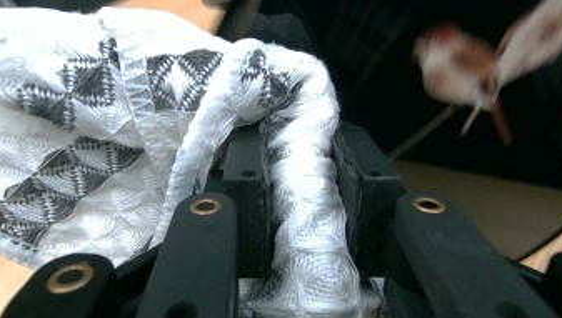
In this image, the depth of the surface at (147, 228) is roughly 106 millimetres.
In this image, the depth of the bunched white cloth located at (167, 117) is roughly 91 millimetres.
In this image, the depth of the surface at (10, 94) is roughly 81 millimetres.
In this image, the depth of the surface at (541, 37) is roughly 109 millimetres.
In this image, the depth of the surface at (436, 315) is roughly 57 millimetres.
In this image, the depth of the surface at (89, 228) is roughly 103 millimetres.
